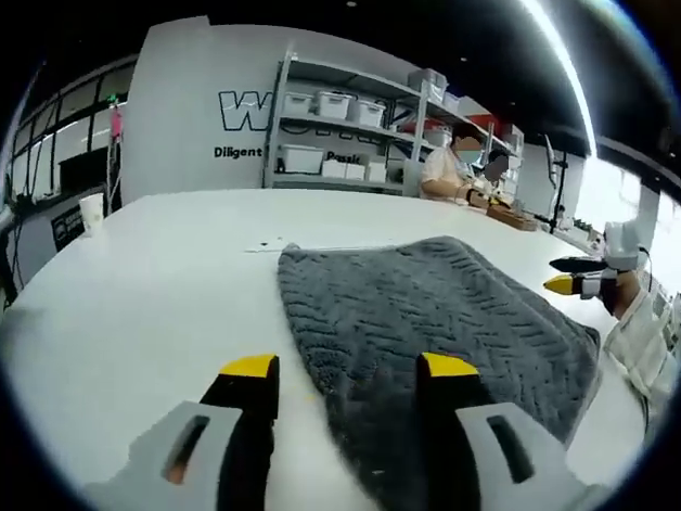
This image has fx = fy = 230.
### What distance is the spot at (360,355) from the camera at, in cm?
16.3

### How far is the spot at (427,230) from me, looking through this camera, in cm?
55.5

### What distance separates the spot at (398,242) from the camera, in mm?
425

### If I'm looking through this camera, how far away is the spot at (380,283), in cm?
26.2

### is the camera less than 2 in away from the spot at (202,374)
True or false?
false

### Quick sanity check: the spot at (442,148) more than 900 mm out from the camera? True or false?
true

